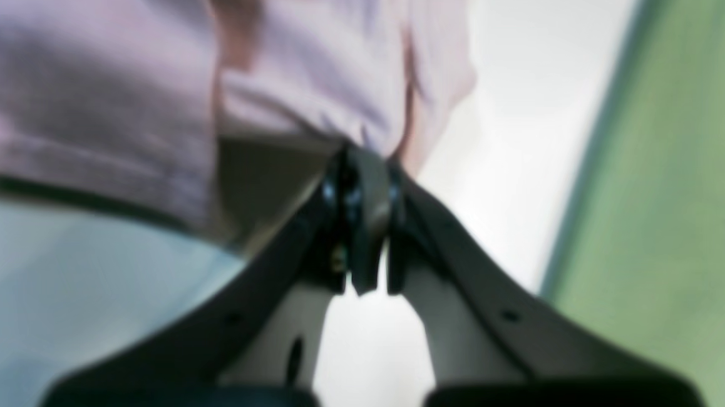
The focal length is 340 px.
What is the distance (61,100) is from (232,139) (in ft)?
0.181

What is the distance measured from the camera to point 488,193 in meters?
0.172

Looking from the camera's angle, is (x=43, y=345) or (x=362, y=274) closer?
(x=362, y=274)

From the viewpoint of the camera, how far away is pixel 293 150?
0.460ft

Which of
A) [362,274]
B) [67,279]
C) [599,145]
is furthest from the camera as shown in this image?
[599,145]

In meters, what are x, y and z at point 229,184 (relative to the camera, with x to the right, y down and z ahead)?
(-0.052, -0.008, 0.136)

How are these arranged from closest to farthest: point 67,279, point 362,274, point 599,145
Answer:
1. point 362,274
2. point 67,279
3. point 599,145

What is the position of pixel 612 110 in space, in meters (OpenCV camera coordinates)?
(0.142, -0.053, 0.187)

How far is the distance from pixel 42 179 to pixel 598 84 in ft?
0.840

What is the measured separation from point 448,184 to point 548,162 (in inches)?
2.39

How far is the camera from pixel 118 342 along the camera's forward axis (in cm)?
14.0

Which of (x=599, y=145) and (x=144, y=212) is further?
(x=599, y=145)

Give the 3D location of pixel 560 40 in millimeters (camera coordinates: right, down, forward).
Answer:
(104, -86, 175)

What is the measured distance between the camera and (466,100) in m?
0.165

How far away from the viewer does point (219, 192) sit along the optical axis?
0.444 feet

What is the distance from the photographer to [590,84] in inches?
7.17

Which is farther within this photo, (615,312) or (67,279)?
(615,312)

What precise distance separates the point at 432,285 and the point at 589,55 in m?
0.179

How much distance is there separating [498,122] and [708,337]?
0.226m

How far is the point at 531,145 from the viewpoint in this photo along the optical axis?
0.578 feet

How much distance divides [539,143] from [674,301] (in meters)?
0.150

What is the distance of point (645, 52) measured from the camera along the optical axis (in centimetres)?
18.9

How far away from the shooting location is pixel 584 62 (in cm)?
18.0
